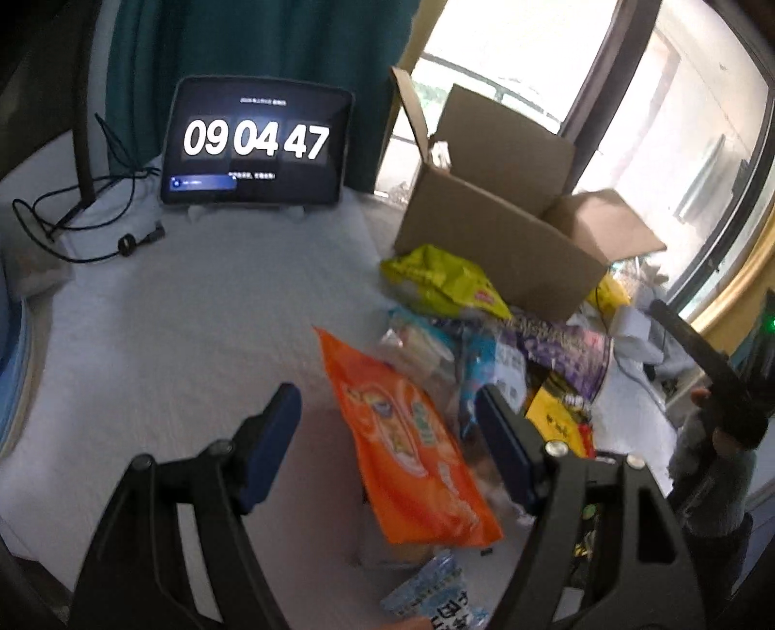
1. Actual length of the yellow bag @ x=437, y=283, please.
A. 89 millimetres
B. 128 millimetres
B
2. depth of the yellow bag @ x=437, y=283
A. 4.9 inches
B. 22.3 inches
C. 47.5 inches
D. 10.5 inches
D
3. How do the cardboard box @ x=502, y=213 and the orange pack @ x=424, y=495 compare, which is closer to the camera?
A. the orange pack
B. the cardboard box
A
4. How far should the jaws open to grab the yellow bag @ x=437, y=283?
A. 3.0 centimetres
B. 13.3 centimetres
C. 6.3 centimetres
C
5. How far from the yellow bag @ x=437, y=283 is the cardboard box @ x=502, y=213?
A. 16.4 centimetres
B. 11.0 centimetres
B
